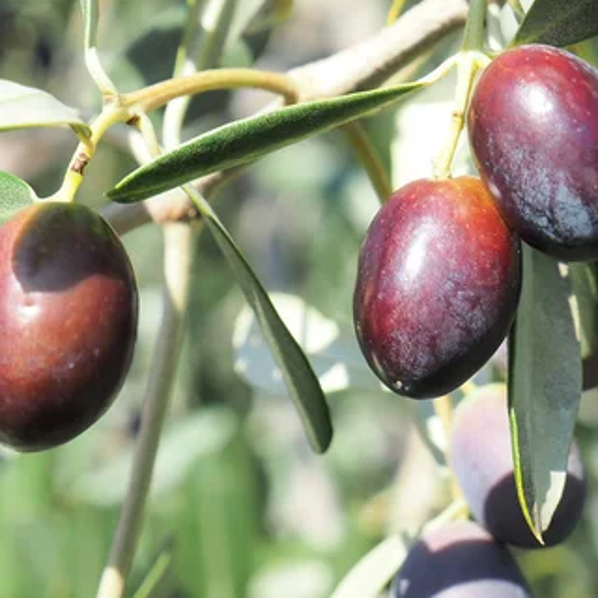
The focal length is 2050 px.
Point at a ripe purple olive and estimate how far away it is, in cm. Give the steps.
Position in the image: (436, 286)
Opposite edges: (413, 397), (456, 178)
Apparent span = √((456 - 413)² + (397 - 178)²) = 223 px
True span ≈ 2.2 cm
Depth = focal length · true span / apparent span = 2050 · 2.2 / 223 = 20.2 cm
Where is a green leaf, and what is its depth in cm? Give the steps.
Position in the image: (251, 142)
Opposite edges: (109, 195), (419, 86)
Apparent span = √((419 - 109)² + (195 - 86)²) = 329 px
True span ≈ 3.2 cm
Depth = focal length · true span / apparent span = 2050 · 3.2 / 329 = 19.9 cm
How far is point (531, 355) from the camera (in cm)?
22.3
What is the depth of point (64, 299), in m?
0.209
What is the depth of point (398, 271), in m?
0.205
